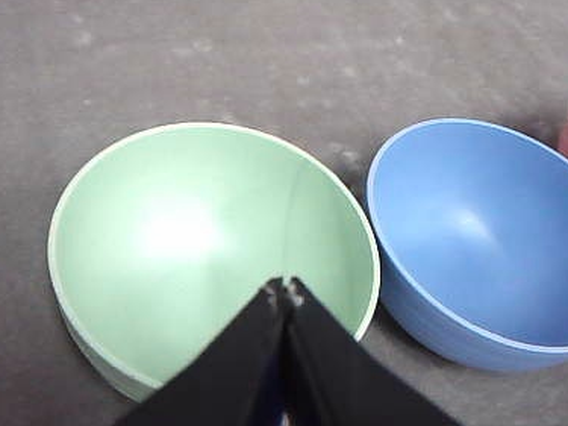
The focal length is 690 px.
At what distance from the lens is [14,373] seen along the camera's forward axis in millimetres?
336

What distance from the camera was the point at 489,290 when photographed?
0.414 meters

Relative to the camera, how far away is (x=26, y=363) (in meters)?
0.341

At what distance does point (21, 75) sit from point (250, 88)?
156 mm

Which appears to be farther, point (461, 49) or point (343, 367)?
point (461, 49)

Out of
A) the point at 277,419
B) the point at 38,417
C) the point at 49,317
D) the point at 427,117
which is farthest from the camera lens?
the point at 427,117

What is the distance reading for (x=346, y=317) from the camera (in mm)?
320

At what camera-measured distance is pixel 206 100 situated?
0.478 metres

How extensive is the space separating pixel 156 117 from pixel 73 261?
170mm

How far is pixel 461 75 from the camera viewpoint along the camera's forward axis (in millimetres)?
560

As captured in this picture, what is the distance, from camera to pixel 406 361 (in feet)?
1.265

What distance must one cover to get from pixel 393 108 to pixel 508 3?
220 mm

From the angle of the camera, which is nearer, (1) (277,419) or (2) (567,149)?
(1) (277,419)

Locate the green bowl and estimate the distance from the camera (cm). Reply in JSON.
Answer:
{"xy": [196, 237], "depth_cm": 38.6}

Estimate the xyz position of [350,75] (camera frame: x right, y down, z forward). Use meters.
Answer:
(0.052, -0.108, 0.530)

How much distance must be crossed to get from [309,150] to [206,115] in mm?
75

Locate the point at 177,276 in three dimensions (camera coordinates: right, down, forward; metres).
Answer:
(-0.058, 0.034, 0.378)

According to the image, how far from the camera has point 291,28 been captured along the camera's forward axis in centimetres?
55.0

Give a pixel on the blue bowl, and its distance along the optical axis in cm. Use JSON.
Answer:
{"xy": [500, 240], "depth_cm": 43.0}
